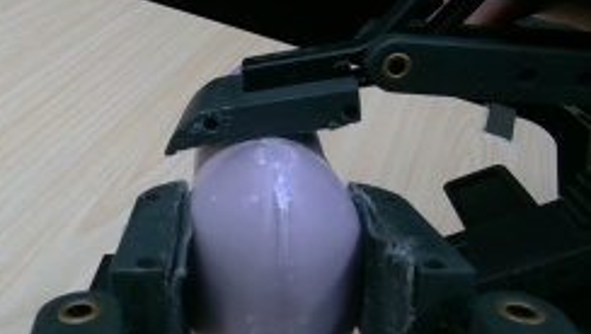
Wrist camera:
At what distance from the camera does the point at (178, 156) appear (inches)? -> 13.8 in
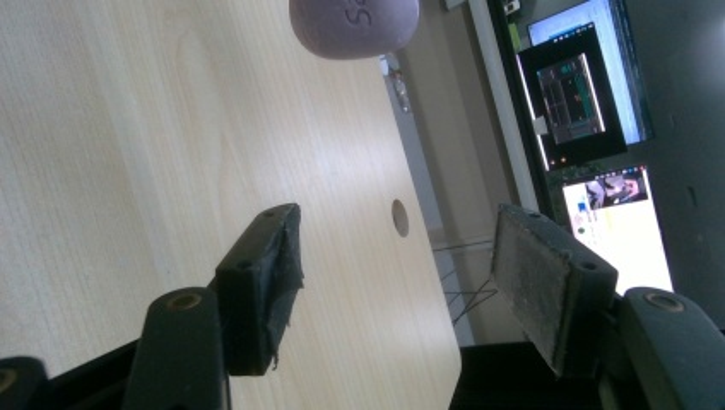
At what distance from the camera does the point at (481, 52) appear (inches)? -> 60.2 in
